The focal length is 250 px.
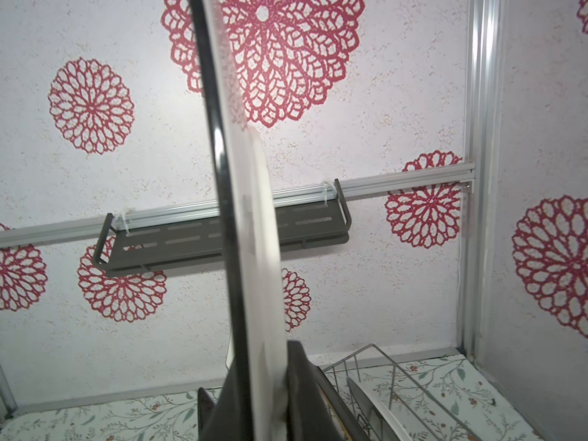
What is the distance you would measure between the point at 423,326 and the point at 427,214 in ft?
0.916

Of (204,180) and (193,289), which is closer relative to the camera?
(204,180)

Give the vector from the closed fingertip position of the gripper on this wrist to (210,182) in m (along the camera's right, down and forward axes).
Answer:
(-0.175, -0.127, 0.427)

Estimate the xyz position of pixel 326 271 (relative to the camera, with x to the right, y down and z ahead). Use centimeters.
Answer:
(7.6, 11.3, 61.1)

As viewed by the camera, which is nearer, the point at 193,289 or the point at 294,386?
the point at 294,386

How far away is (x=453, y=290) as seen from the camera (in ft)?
2.155

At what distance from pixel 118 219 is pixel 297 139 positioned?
1.351ft

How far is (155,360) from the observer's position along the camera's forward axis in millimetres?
619

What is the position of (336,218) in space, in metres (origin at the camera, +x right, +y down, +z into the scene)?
(0.082, -0.004, 0.505)

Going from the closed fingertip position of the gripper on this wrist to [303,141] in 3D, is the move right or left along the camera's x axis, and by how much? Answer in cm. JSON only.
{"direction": "right", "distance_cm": 2.7}

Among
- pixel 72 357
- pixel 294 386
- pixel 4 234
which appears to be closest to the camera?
pixel 294 386

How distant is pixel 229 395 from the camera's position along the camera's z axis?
0.065 meters

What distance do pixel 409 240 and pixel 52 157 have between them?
2.655 feet

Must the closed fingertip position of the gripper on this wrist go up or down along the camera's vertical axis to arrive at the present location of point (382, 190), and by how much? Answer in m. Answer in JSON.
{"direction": "up", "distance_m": 0.109}

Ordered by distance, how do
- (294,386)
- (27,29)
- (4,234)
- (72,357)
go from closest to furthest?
(294,386)
(27,29)
(4,234)
(72,357)

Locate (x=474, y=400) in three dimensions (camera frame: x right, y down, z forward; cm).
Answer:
(35.2, 33.2, 53.1)

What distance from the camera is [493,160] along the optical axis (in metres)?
0.536

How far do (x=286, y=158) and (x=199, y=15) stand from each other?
48.1 centimetres

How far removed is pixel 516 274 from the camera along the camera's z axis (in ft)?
1.757

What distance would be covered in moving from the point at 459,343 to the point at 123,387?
34.68 inches

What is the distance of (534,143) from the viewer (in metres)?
0.459

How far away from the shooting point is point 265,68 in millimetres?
477

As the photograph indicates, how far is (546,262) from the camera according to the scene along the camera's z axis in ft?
1.560

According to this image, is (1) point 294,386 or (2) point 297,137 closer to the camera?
(1) point 294,386

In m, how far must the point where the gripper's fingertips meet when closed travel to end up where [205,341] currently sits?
0.621

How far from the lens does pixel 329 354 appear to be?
2.199ft

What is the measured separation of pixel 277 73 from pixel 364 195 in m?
0.303
